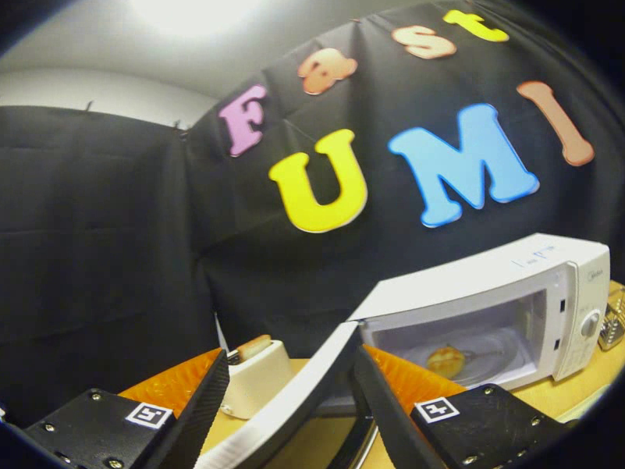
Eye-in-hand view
The range from the camera to the orange mat at (x=175, y=385) is 8 cm.
Of the spot at (x=477, y=287) and the spot at (x=318, y=211), the camera is closer to the spot at (x=477, y=287).
In camera coordinates, the spot at (x=269, y=304) has a depth of 83 cm.
Seen from the camera, the pale turntable plate at (x=488, y=361) lies at a depth of 34 cm.
The depth of the white microwave at (x=491, y=303) is 26 cm.
The distance of the cream toaster at (x=255, y=376) from the white microwave at (x=491, y=303) is about 45 cm.
The depth of the cream toaster at (x=255, y=376) is 44 cm.
Along the optical axis, the spot at (x=135, y=225) lies beyond the spot at (x=360, y=116) by 14 cm.
